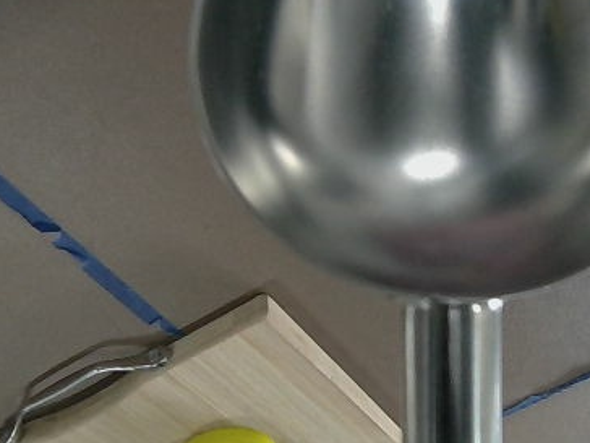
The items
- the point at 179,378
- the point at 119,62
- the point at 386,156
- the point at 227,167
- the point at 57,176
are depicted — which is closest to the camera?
the point at 386,156

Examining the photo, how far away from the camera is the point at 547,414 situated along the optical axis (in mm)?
479

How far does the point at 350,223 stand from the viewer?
9.7 centimetres

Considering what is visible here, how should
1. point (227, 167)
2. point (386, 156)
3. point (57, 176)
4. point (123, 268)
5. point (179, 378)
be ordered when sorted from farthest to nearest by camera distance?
point (179, 378) → point (123, 268) → point (57, 176) → point (227, 167) → point (386, 156)

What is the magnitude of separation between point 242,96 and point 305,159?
1.3 cm

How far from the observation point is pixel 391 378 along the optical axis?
0.445 m

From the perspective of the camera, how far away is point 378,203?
9.3cm

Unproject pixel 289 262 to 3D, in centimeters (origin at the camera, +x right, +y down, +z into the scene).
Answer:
(-0.3, 2.1, 38.5)

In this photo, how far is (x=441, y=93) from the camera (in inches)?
3.37

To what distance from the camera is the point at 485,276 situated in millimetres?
97

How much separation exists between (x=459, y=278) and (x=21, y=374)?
371 mm

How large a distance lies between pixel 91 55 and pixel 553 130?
258 mm

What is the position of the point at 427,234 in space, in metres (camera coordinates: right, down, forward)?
(0.017, 0.002, 0.093)

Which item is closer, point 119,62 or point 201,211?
point 119,62

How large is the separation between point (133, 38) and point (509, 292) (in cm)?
24.1

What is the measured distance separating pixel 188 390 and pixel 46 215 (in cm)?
12.2

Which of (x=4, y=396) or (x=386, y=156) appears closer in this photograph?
(x=386, y=156)

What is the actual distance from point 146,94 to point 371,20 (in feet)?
0.819

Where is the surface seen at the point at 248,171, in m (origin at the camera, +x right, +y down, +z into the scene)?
(-0.006, -0.007, 0.105)

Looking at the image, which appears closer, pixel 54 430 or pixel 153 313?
pixel 153 313

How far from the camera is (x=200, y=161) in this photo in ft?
1.134

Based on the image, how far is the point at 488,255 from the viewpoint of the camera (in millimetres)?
94

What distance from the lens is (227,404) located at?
1.386 ft
